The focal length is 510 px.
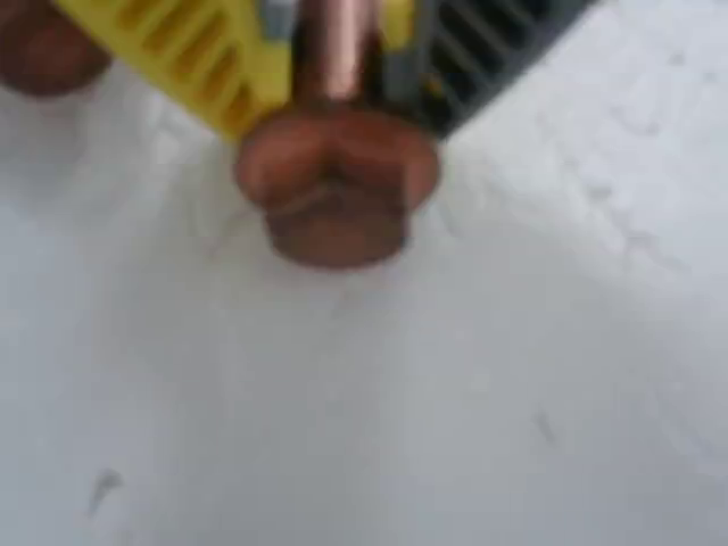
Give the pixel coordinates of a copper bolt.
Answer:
(336, 193)

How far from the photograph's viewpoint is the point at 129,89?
11.9cm

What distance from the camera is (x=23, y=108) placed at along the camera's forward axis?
0.122 metres
